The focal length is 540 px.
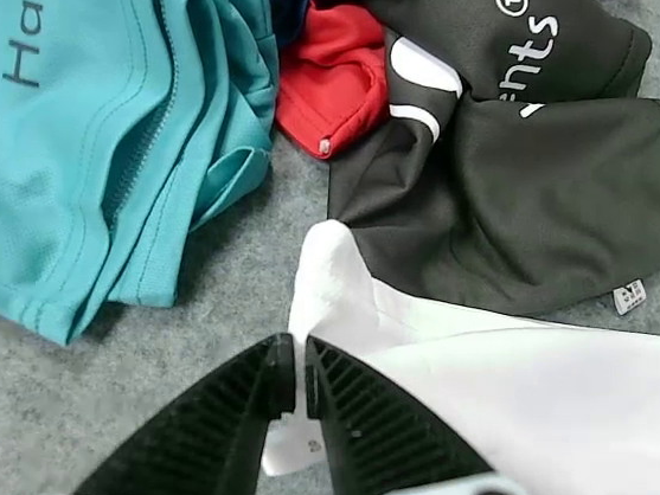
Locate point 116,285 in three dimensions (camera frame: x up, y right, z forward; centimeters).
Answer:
(-1.5, -8.1, 20.6)

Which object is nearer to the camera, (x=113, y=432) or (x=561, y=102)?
(x=113, y=432)

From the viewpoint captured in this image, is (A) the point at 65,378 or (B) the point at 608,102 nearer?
(A) the point at 65,378

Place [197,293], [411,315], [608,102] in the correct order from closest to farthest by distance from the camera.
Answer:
1. [411,315]
2. [197,293]
3. [608,102]

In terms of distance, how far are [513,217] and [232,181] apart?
11.8 cm

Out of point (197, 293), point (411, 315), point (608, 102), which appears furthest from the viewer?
point (608, 102)

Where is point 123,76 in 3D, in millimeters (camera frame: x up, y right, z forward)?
(67, -80, 210)

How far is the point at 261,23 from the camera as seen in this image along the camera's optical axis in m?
0.212

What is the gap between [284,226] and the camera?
8.78 inches

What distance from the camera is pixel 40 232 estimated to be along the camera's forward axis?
0.211 m

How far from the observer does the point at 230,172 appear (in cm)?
21.3

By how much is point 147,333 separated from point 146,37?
0.364 feet

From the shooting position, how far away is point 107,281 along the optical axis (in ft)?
0.673

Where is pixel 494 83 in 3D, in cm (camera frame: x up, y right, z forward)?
(6.2, 6.2, 20.3)

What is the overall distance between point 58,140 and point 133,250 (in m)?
0.054

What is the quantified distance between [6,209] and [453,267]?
0.585 ft

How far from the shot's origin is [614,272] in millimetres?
227

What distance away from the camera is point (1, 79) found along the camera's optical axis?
217mm

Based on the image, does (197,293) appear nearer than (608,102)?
Yes

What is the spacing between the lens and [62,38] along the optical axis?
0.681ft

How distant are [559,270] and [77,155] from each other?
0.199 metres

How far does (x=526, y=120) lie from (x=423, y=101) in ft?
0.149

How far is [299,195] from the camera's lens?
226 mm
